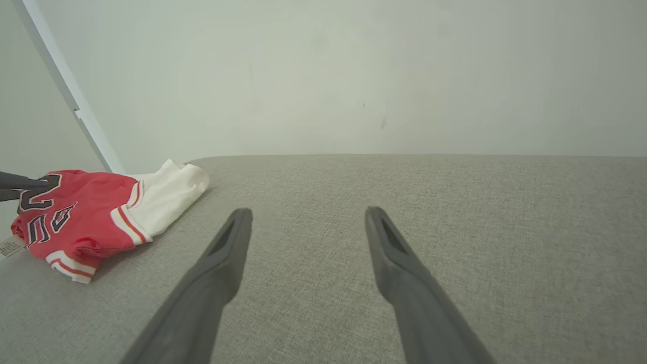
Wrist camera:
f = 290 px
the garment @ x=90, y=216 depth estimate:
309 mm
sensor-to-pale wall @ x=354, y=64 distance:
463 mm
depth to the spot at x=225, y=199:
327 mm
